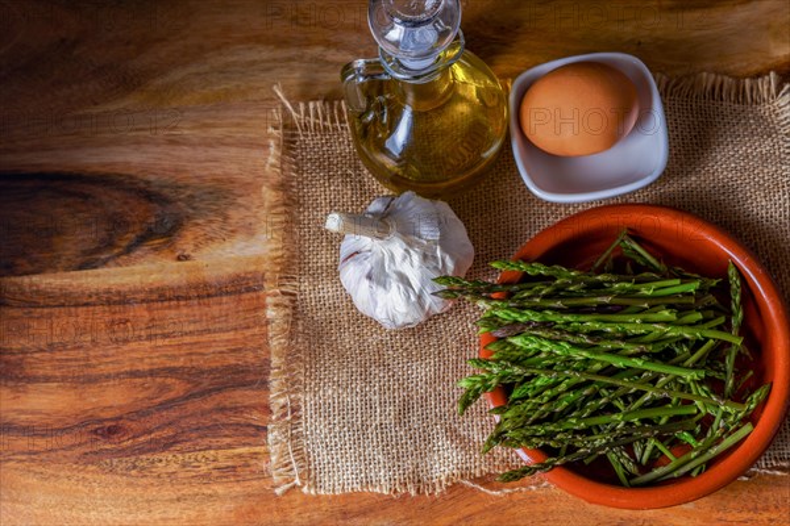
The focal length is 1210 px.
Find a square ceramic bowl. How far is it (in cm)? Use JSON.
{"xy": [603, 165], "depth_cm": 61.3}
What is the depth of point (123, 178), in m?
0.646
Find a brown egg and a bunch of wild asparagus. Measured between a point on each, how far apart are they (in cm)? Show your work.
Brown egg: at (579, 109), depth ≈ 57.0 cm
Bunch of wild asparagus: at (612, 364), depth ≈ 56.8 cm
Offset across the image ≈ 12.1 cm
Depth offset = 57.0 - 56.8 = 0.2 cm
Straight-line distance = √(offset across the image² + depth offset²) = √(12.1² + 0.2²) = 12.1 cm
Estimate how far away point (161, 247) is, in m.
0.641
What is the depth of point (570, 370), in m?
0.568
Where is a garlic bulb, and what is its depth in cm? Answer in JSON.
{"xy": [400, 257], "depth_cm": 58.2}
